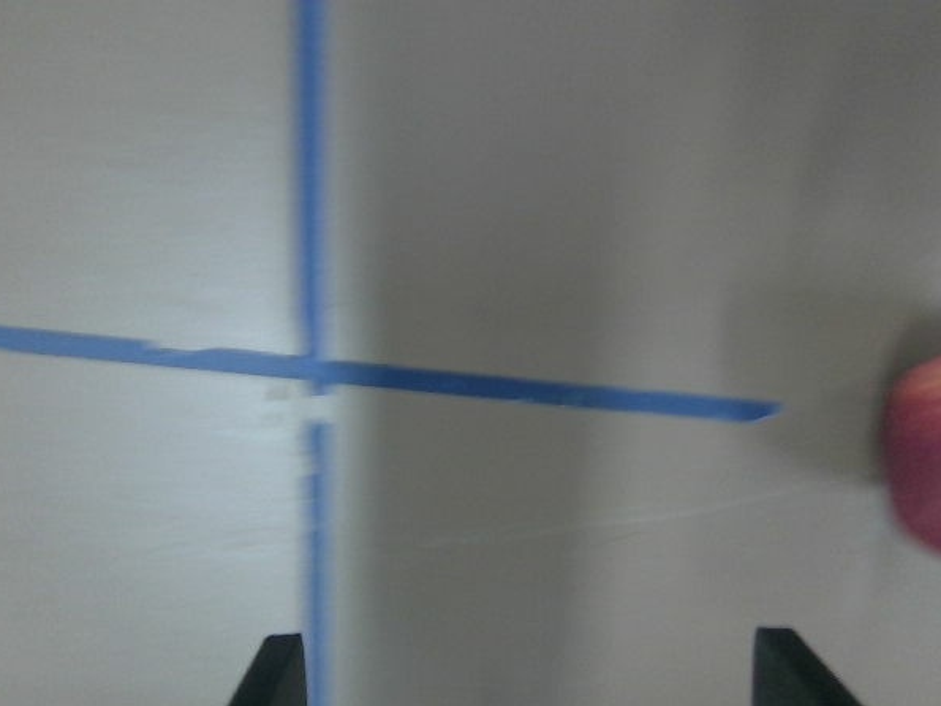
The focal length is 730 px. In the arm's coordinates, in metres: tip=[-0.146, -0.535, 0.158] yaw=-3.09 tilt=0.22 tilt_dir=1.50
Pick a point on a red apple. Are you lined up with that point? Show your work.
Red apple: at (925, 431)
Where the gripper would land: (506, 393)
Gap right in the image ≈ 0.164 m
Gap up in the image ≈ -0.005 m
Image right, in the arm's axes = (cos(yaw), sin(yaw)) = (cos(-3.09), sin(-3.09)) = (-0.999, -0.052)
Image up, in the arm's axes = (-sin(yaw), cos(yaw)) = (0.052, -0.999)
Move = gap right × image right + gap up × image up = 0.164 × (-0.999, -0.052) + (-0.005) × (0.052, -0.999) = (-0.164, -0.004) m
Target = tip + move = (-0.146, -0.535) + (-0.164, -0.004) = (-0.310, -0.539) m
Length of the move = √((-0.164)² + (-0.004)²) = 0.164 m
Lined up (within 0.02 m)? 0.164 ≥ 0.02, so no
